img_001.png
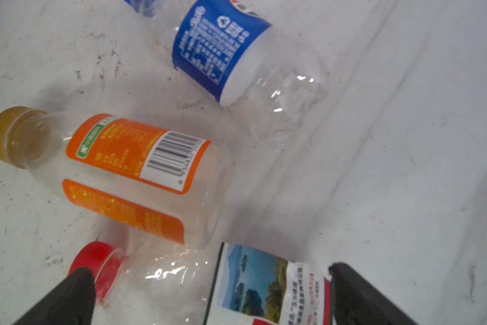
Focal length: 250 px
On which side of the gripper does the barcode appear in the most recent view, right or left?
left
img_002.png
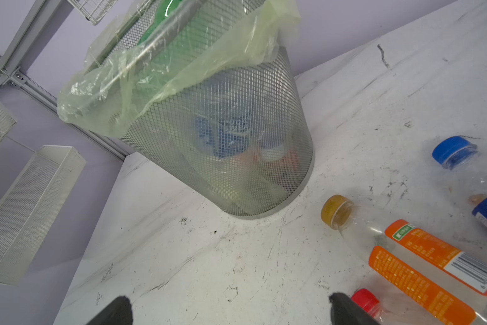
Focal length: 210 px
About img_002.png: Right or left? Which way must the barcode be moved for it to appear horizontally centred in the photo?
left
